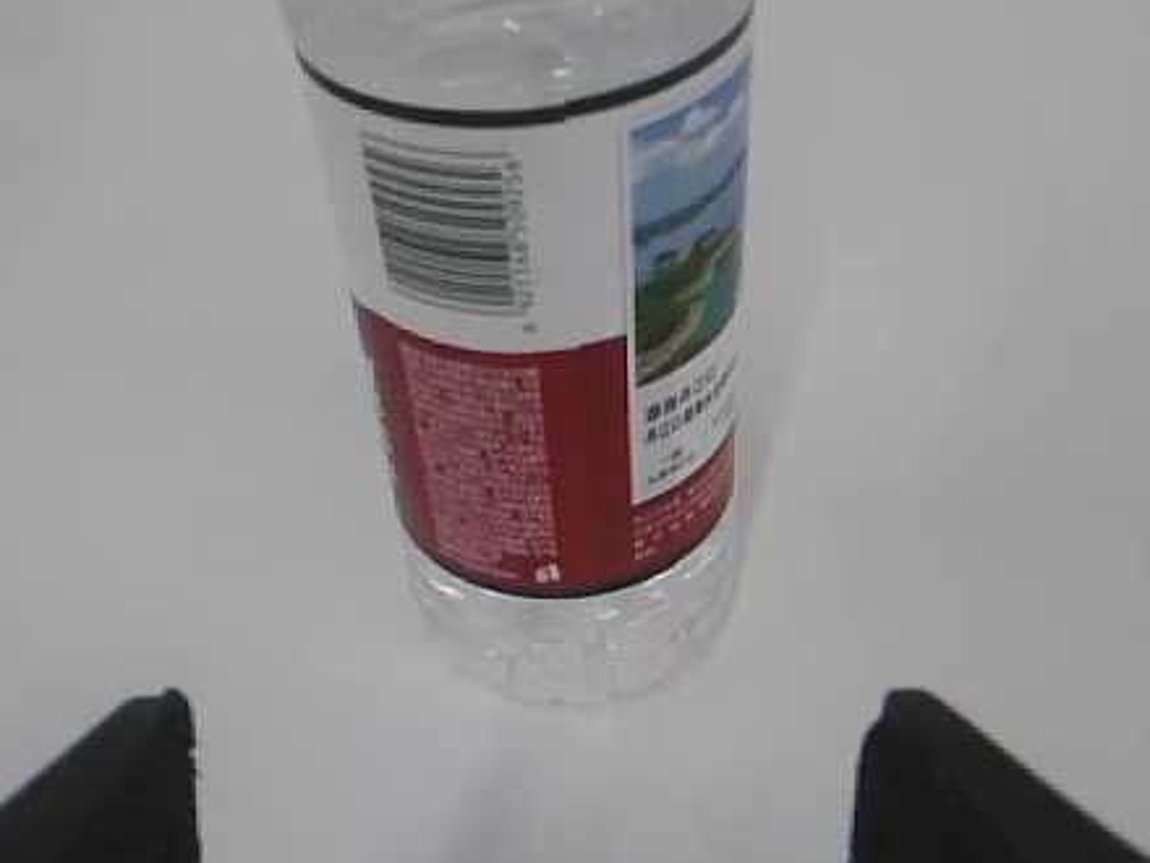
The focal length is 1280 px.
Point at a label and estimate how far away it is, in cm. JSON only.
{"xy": [542, 257], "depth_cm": 17.4}
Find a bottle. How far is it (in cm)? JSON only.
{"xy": [526, 58], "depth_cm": 15.8}
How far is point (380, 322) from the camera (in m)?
0.196
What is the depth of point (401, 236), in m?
0.179
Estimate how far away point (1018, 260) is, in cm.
34.0
